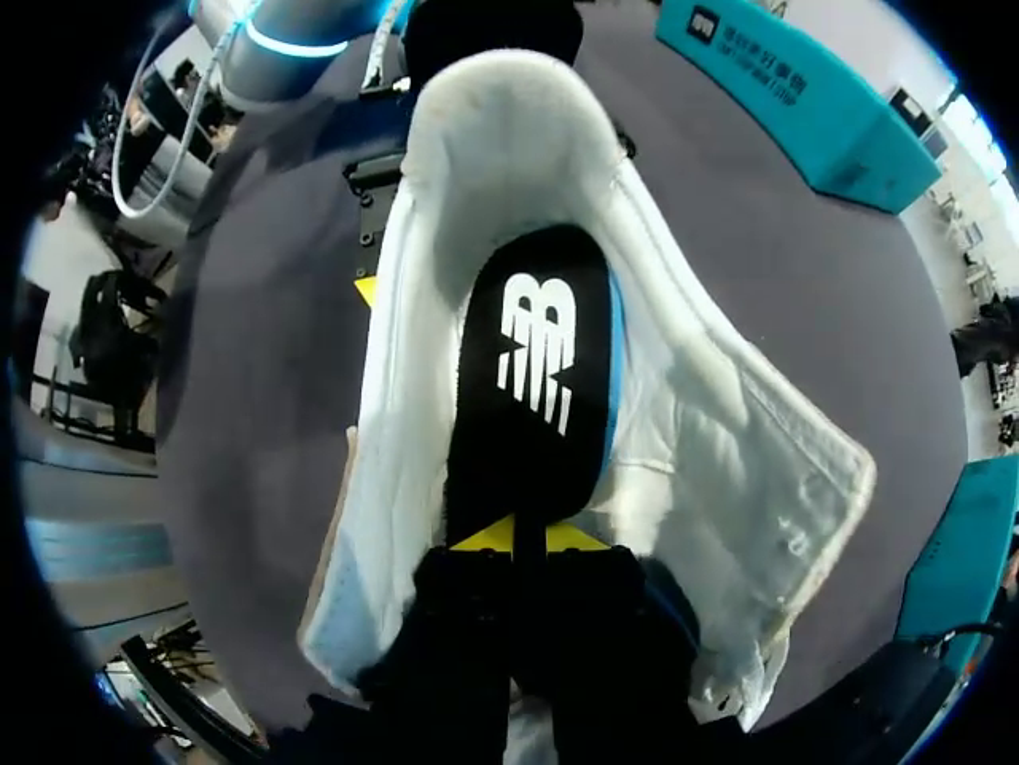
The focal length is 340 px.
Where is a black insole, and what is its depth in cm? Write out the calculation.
Location: (535, 351)
Opposite edges: (459, 379), (608, 395)
Span in pixels = √((608 - 459)² + (395 - 379)²) = 150 px
True span ≈ 5.3 cm
Distance = focal length · true span / span in pixels = 340 · 5.3 / 150 = 12.0 cm
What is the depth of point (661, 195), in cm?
18.0
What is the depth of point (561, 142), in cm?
6.6
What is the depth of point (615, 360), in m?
0.109
